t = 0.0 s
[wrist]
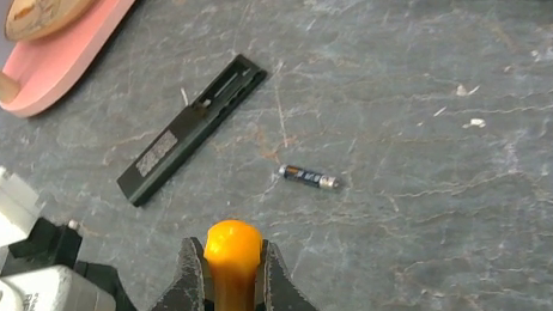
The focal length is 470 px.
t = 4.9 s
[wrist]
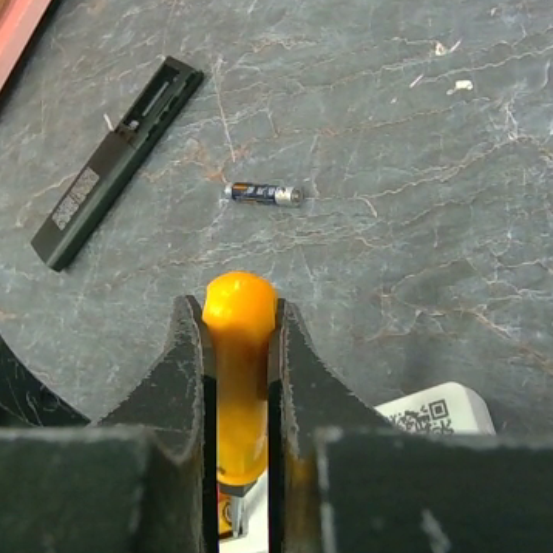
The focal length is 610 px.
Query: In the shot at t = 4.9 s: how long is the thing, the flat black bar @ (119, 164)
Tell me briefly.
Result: About 148mm, I think.
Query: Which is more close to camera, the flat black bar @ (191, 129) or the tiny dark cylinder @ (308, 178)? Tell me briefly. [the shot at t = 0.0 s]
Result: Going with the tiny dark cylinder.
